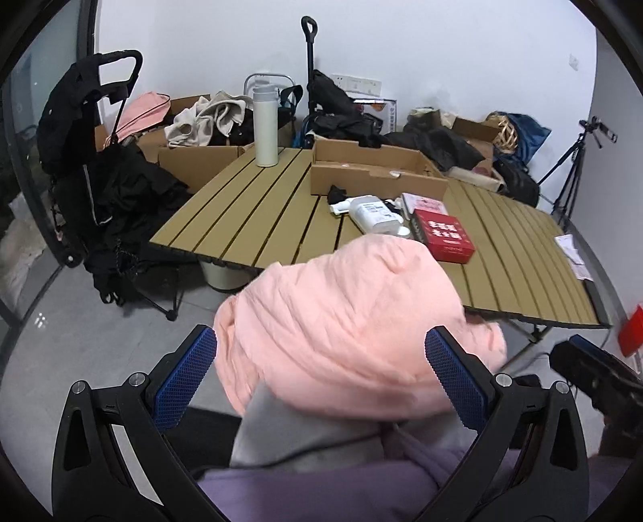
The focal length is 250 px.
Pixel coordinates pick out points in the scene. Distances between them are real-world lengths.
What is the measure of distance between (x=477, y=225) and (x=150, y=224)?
94.1 cm

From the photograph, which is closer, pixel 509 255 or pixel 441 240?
pixel 441 240

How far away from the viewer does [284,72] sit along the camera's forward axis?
3.270 feet

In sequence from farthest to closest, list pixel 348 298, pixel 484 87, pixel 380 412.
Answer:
pixel 484 87, pixel 348 298, pixel 380 412

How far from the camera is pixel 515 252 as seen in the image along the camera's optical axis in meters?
0.44

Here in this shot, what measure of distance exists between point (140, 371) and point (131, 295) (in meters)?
0.27

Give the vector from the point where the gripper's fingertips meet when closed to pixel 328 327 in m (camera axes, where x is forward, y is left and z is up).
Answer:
(0.106, -0.010, -0.036)

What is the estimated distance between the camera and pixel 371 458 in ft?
0.54

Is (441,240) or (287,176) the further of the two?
(287,176)

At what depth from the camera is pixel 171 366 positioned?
0.07 m

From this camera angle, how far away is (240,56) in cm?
94.7

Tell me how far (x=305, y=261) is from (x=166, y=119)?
1.28 metres

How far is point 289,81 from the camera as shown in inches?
39.97

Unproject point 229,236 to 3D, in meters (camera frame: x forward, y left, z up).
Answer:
(0.411, 0.156, 0.033)

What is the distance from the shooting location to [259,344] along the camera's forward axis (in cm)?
26.0

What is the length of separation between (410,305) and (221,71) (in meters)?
1.46

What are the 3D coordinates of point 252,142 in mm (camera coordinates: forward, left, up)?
(783, 231, 395)

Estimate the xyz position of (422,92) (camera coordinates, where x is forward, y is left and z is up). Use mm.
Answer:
(934, -500, 785)

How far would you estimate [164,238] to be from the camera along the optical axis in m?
0.40

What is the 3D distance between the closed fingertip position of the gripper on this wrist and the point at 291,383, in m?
0.12

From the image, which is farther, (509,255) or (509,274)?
(509,255)

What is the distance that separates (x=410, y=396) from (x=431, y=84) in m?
1.27

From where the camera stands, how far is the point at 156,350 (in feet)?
2.24

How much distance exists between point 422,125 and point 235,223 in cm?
92.3

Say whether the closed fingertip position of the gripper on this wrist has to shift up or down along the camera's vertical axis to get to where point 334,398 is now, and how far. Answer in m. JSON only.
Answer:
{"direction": "down", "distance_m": 0.094}

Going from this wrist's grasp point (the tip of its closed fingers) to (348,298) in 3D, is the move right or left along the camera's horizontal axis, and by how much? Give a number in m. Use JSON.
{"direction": "right", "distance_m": 0.030}

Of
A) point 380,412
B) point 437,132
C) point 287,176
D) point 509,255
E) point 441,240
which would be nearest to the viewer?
point 380,412
